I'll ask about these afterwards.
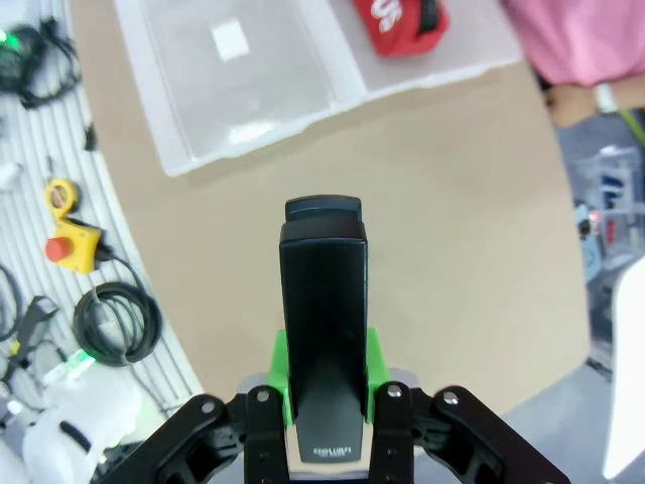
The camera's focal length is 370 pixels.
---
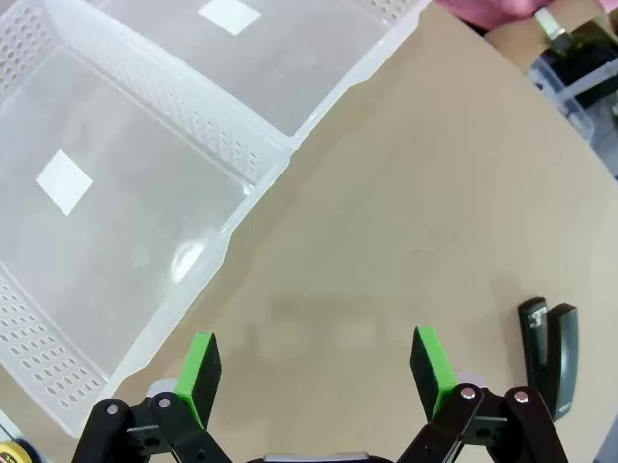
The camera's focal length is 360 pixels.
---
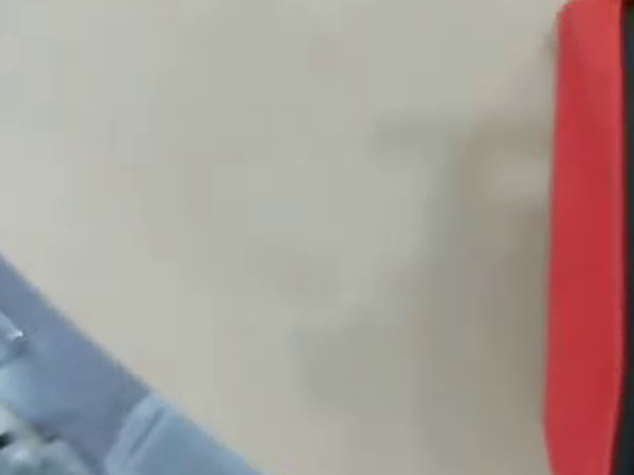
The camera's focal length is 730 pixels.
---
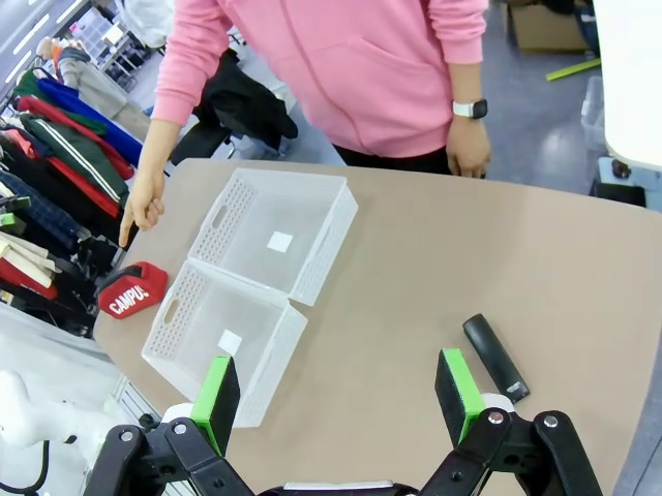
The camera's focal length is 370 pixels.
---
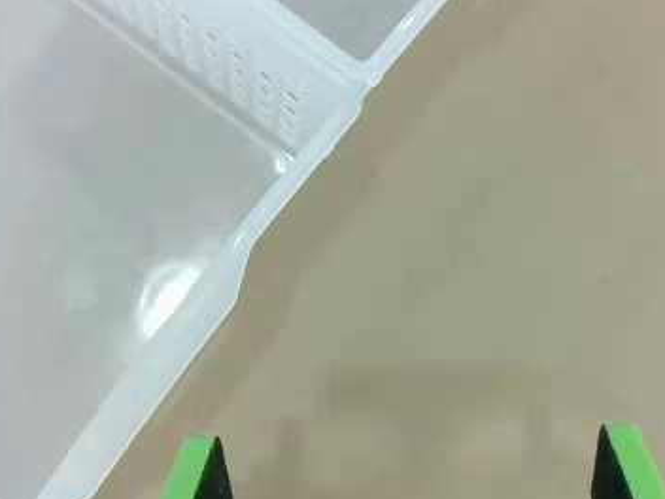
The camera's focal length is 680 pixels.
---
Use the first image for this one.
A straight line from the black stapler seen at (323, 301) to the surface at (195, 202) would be 0.36 m long.
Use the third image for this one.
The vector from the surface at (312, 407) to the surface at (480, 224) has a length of 0.12 m.
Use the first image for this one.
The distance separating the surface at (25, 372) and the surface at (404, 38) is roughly 0.88 m.
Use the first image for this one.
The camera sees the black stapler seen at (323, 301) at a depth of 0.11 m.
